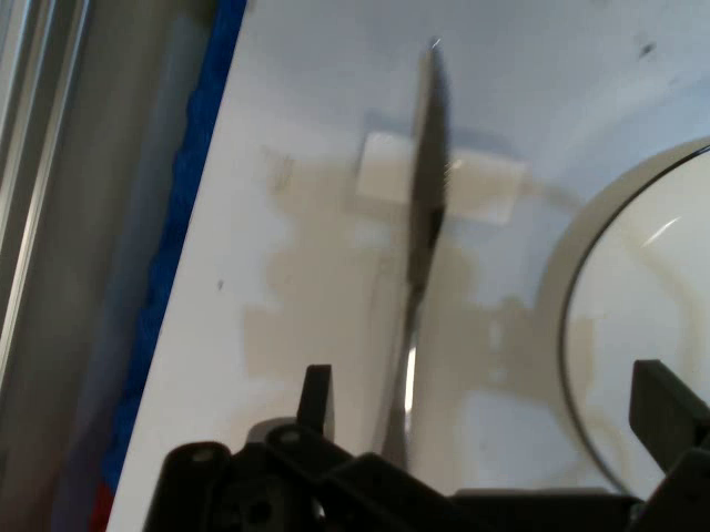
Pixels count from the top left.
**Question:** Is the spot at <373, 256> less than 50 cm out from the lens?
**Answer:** Yes.

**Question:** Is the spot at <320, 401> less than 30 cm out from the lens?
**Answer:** Yes.

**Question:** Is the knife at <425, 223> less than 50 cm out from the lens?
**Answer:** Yes.

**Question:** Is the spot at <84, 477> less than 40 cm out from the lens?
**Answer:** No.

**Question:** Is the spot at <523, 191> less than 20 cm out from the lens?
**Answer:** No.

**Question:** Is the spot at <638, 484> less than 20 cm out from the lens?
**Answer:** No.

